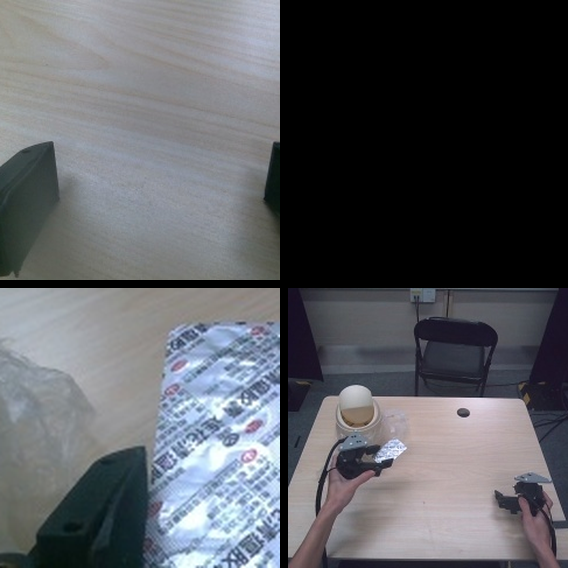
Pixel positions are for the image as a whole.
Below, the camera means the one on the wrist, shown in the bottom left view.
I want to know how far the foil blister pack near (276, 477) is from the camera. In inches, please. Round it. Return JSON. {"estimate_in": 4}
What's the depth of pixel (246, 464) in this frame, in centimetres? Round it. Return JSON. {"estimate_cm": 10}
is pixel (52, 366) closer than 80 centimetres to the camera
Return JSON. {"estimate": true}
